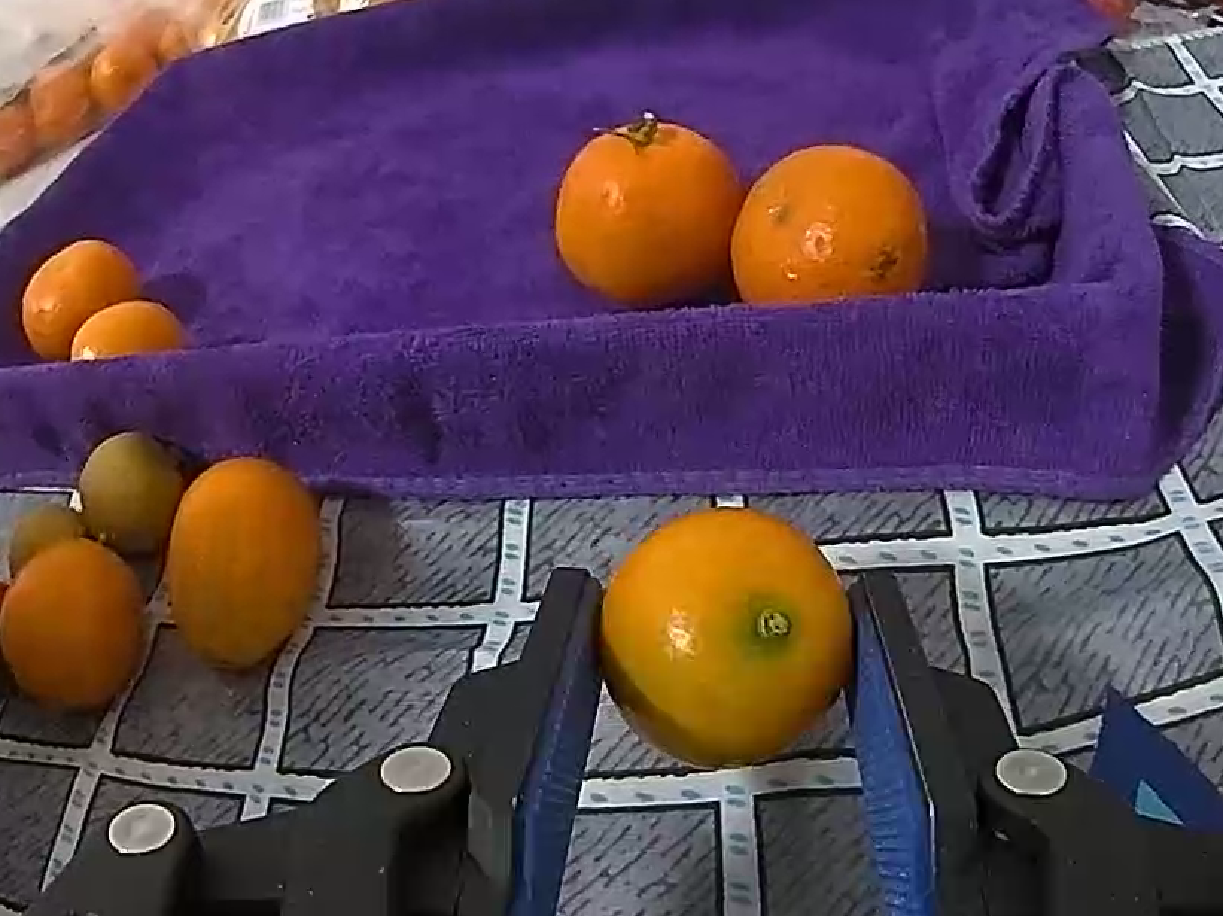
I'm about to grab the orange at (726, 638). How wide is it? -> 1.2 in
the depth at the orange at (726, 638)? -> 3.9 in
depth from camera for the purple towel -> 10.9 in
